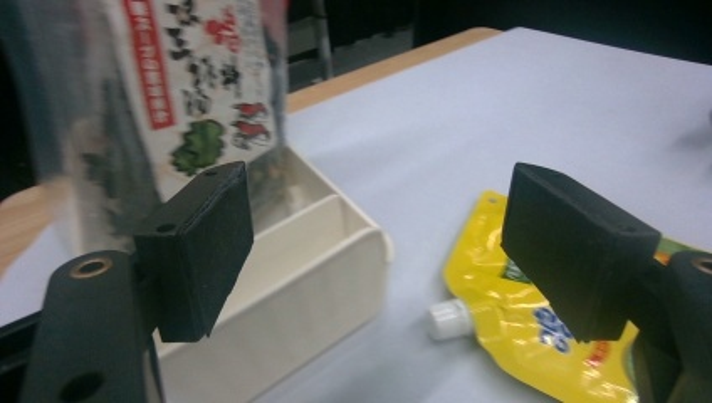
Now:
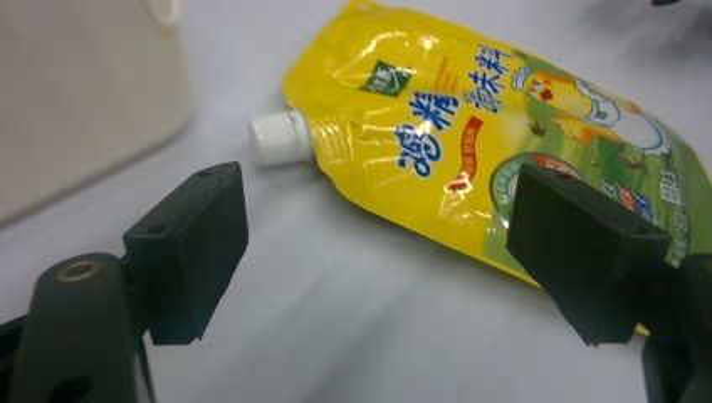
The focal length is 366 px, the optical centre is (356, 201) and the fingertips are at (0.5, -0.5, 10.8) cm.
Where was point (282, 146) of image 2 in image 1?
[452, 325]
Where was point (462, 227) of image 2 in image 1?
[605, 399]
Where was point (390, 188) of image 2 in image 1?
[536, 361]
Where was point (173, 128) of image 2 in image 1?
[373, 313]
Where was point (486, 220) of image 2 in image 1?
[626, 394]
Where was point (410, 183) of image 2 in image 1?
[553, 358]
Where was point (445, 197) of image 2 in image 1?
[585, 372]
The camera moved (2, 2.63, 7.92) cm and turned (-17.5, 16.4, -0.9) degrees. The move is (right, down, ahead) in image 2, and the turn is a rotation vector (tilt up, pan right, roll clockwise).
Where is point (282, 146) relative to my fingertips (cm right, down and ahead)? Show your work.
In image 1: (452, 325)
Lens distortion: small
With the camera's turn undone = (452, 325) rotated by (17.5, -16.4, 0.9) degrees = (341, 207)
Parallax in y = 207 - 146 = 61 px
Pixels from centre = 207 - 201 = 6 px
Depth = (focal length · move down - pixels from centre · move ahead) / parallax = (366 · 2.63 - 6 · 7.92) / 61 = (962.58 - 47.52) / 61 = 915.06 / 61 = 15.0 cm
Right of the camera = (x - centre x) · depth / focal length = (282 - 356) · 15.0 / 366 = -3.0 cm
Down from the camera = (y - centre y) · depth / focal length = (146 - 201) · 15.0 / 366 = -2.3 cm
From the fingertips = (right, down, depth) - fingertips = (-3.0, -2.3, 15.0) - (0.5, -0.5, 10.8) = (-3.5, -1.8, 4.2) cm
Between the fingers? no
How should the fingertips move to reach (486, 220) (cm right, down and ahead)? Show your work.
In image 1: (626, 394)
Lens distortion: small, but the point shifts too little to triangulate reliably
Depth by eye ≈ 14.1 cm
Right of the camera = (x - centre x) · depth / focal length = (486 - 356) · 14.1 / 366 = 5.0 cm
Down from the camera = (y - centre y) · depth / focal length = (220 - 201) · 14.1 / 366 = 0.7 cm
From the fingertips = (right, down, depth) - fingertips = (5.0, 0.7, 14.1) - (0.5, -0.5, 10.8) = (4.5, 1.2, 3.3) cm
Between the fingers? no
